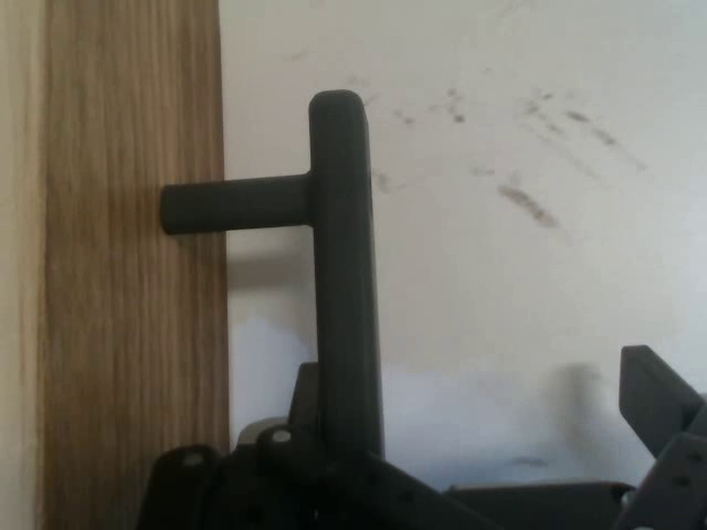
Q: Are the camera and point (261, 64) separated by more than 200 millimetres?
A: Yes.
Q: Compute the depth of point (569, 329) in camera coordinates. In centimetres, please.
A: 22.2
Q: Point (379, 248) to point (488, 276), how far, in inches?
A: 1.5
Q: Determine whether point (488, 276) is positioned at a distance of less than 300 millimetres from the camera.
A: Yes.
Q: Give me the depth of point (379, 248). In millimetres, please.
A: 235
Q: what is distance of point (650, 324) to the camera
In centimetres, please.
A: 21.8
